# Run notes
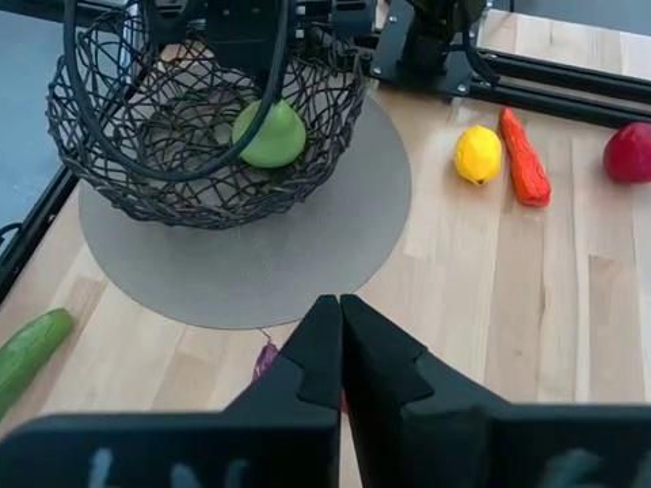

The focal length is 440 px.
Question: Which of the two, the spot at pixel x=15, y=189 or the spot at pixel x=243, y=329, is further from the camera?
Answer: the spot at pixel x=15, y=189

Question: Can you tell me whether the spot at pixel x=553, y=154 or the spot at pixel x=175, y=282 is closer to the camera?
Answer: the spot at pixel x=175, y=282

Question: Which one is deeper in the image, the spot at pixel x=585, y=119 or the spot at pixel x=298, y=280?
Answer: the spot at pixel x=585, y=119

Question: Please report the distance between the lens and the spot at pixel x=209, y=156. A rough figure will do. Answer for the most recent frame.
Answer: 50 cm

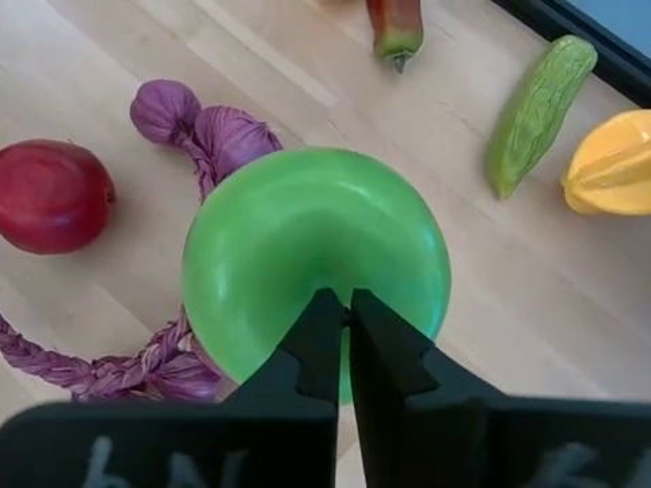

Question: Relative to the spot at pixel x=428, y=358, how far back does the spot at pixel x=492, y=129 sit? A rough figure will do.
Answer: 28 cm

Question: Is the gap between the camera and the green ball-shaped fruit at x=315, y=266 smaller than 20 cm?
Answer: yes

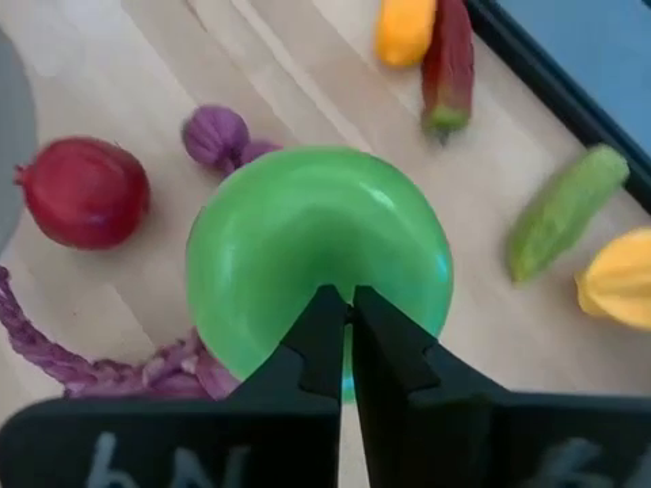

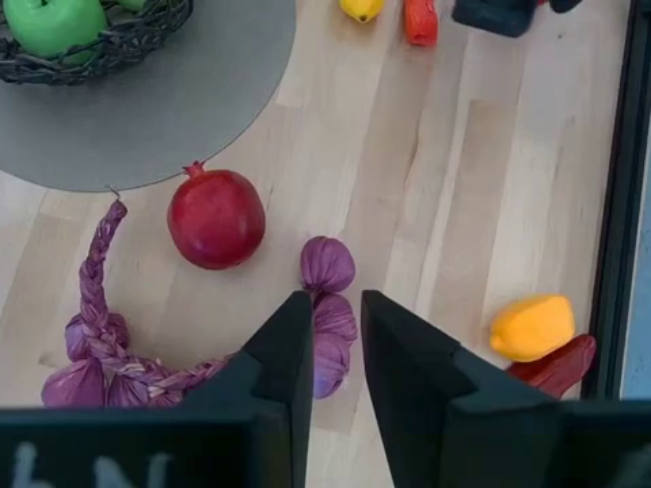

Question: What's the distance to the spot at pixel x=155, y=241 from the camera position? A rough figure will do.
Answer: 39 cm

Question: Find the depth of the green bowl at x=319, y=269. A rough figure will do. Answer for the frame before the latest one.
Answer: 11 cm

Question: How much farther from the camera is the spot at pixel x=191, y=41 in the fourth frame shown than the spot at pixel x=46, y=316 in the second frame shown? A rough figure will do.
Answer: 11 cm

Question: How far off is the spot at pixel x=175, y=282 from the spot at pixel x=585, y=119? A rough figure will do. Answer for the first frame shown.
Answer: 53 cm

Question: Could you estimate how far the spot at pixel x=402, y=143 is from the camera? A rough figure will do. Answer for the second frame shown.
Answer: 35 cm

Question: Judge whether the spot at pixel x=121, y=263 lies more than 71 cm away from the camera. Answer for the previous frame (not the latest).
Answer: no

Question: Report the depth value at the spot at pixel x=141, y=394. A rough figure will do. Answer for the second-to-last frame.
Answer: 26 cm

